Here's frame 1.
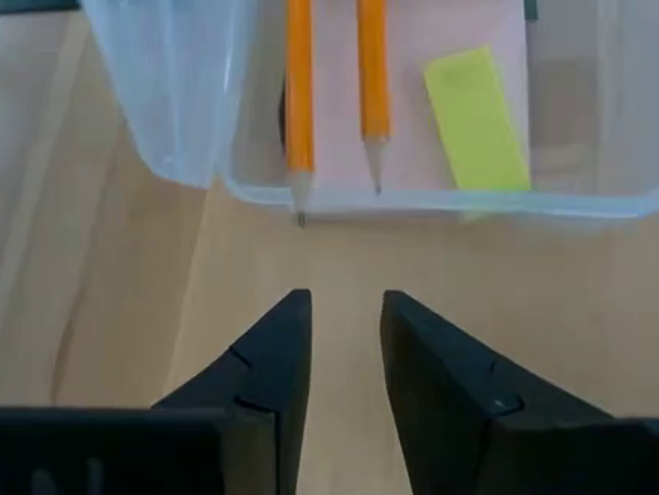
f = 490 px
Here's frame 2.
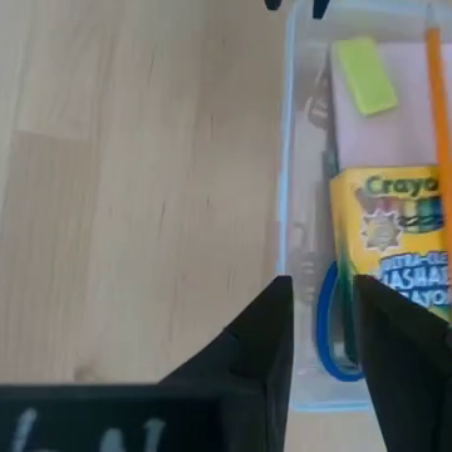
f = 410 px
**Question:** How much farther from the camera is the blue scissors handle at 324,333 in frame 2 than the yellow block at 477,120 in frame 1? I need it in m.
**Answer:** 0.07

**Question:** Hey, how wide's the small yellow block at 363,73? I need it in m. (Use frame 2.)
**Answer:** 0.02

